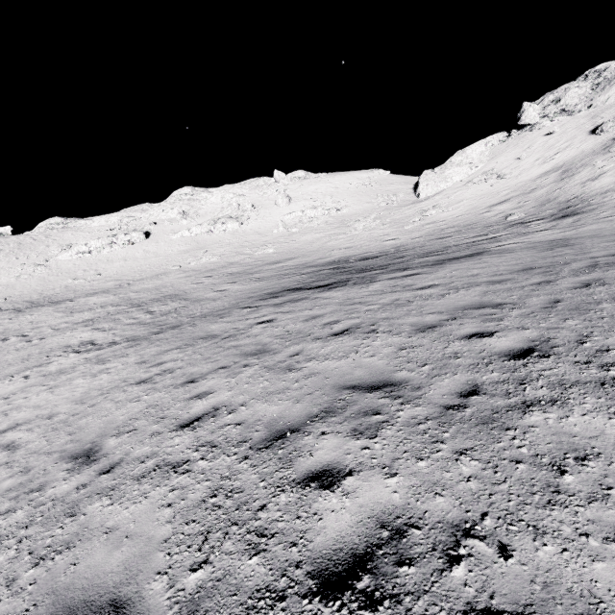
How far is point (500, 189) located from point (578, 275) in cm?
3318

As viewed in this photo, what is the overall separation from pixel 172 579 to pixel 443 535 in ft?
8.49

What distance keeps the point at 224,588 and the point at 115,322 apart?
19.9m

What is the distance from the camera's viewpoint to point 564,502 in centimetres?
254

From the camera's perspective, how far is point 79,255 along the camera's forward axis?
45562 mm

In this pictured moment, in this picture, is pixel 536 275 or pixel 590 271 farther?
pixel 536 275

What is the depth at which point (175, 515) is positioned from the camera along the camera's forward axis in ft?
12.3

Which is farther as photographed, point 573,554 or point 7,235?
point 7,235

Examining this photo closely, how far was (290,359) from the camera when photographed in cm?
728

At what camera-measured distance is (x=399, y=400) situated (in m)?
4.56

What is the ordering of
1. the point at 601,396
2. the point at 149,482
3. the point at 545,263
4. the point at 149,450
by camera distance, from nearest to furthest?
the point at 601,396, the point at 149,482, the point at 149,450, the point at 545,263

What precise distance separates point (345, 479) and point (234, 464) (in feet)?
5.51

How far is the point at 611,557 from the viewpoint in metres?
2.11

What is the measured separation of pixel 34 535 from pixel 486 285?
11.1 m

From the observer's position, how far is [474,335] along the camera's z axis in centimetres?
593

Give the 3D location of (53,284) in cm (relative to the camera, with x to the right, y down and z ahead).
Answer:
(-3198, -284, 3869)

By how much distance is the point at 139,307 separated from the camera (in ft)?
73.8

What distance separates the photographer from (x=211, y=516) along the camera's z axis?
11.6 ft

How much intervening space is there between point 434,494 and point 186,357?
8.54 meters

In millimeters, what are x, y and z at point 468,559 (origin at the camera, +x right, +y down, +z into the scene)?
(1229, 1926, 2348)

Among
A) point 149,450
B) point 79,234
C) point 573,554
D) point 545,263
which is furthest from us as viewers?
point 79,234

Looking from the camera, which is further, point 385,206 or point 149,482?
point 385,206

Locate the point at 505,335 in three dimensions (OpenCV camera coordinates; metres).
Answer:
(3.61, 0.52, 5.59)
